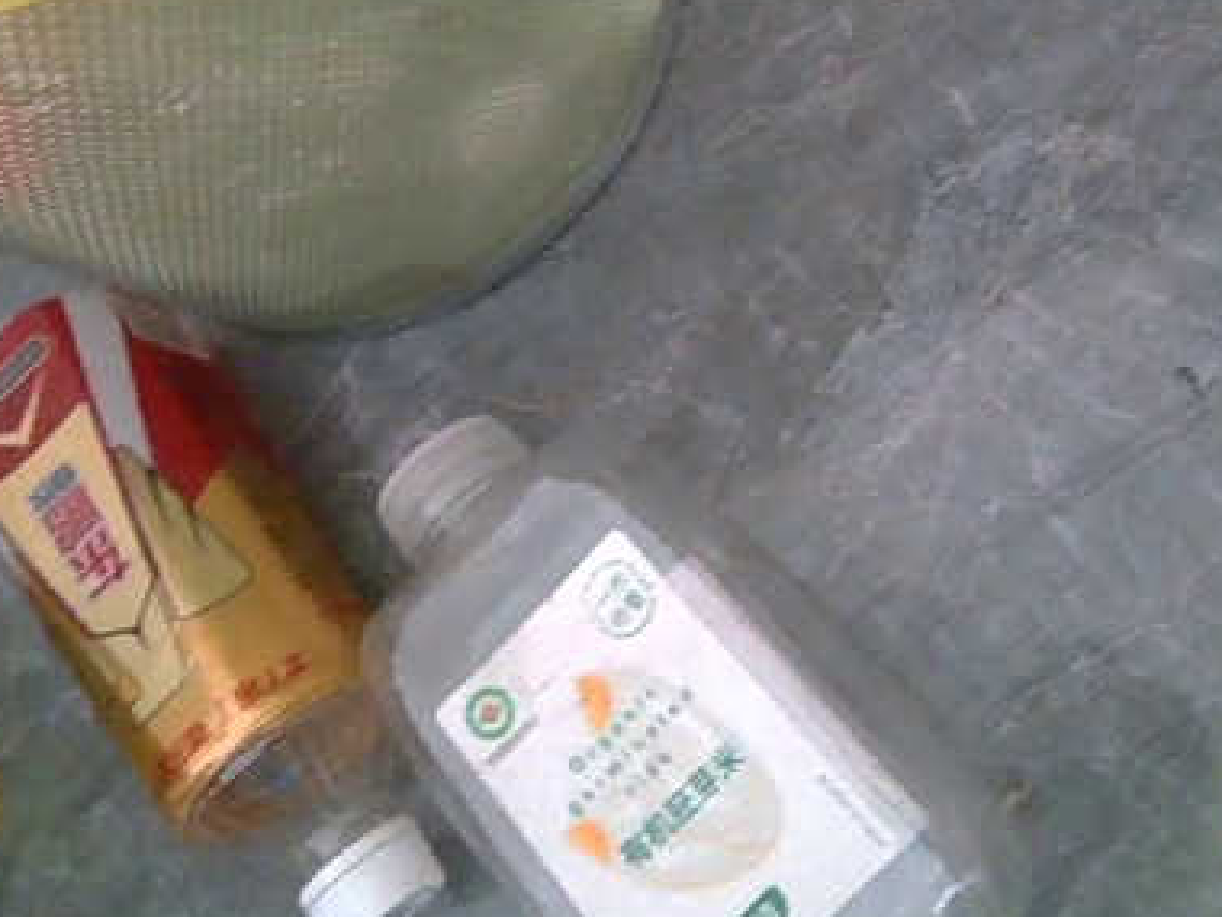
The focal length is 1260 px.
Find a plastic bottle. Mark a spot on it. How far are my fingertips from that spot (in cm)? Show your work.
Where the fingertips would meet: pixel (613, 752), depth ≈ 9.3 cm
Plastic bottle: pixel (728, 818), depth ≈ 25.4 cm
Ahead = object depth - fingertip depth = 25.4 - 9.3 = 16.1 cm
Right of the fingertips ≈ 2.4 cm
Down from the fingertips ≈ 7.4 cm
Total distance = √(ahead² + right² + down²) = √(16.1² + 2.4² + 7.4²) = 17.9 cm
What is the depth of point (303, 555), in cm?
31.7
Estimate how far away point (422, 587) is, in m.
0.293
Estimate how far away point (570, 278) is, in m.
0.359
